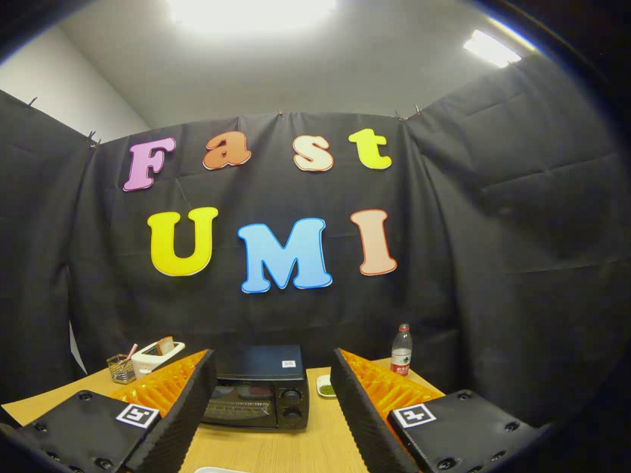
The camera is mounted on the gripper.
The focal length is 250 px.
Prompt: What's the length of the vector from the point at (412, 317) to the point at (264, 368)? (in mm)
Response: About 735 mm.

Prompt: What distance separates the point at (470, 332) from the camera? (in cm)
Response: About 79.3 cm.

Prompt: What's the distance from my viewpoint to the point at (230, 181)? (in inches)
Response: About 40.9 in.

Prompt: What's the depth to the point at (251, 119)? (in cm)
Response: About 116.7 cm.

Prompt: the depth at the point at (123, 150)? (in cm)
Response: About 104.3 cm.

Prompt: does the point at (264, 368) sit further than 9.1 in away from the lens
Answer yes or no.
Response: Yes.

